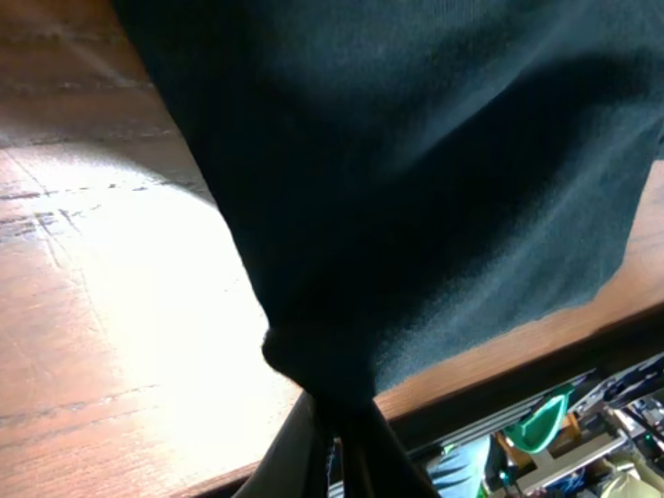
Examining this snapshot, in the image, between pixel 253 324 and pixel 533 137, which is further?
pixel 253 324

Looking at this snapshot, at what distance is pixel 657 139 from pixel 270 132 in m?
0.13

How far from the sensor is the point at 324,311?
0.357 ft

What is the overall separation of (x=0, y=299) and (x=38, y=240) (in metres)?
0.02

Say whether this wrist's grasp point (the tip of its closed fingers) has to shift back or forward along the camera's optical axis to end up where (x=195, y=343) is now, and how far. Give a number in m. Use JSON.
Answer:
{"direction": "forward", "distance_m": 0.031}

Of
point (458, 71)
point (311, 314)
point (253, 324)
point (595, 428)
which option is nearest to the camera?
point (458, 71)

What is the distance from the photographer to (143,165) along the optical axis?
0.08 m

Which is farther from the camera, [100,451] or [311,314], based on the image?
[100,451]

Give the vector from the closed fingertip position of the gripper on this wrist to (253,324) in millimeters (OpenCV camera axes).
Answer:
(-23, -12, 36)

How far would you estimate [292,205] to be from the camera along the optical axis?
0.318 feet

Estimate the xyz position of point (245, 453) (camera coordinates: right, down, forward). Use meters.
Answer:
(-0.040, 0.095, 0.209)

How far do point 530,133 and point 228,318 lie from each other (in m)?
0.09

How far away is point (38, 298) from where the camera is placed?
92 millimetres

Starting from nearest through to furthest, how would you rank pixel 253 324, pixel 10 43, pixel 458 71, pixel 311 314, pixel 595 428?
pixel 10 43, pixel 458 71, pixel 311 314, pixel 253 324, pixel 595 428

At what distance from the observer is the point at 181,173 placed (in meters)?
0.08

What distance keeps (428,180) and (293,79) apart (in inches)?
1.79

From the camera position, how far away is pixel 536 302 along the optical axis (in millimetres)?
169

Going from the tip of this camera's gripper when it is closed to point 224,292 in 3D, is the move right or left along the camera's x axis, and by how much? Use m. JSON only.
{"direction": "left", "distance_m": 0.027}

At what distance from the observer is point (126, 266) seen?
0.10 m

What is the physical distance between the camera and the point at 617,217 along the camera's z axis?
0.16 meters

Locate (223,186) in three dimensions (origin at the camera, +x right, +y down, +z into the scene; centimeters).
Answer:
(-2.1, -1.2, 8.8)

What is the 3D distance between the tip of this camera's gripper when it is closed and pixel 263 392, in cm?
7.9

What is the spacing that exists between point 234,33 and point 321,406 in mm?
66

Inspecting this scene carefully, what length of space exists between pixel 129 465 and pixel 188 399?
0.05 metres

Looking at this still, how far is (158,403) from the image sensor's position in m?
0.14

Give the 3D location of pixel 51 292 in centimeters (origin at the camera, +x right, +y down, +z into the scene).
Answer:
(-5.8, 0.9, 9.2)
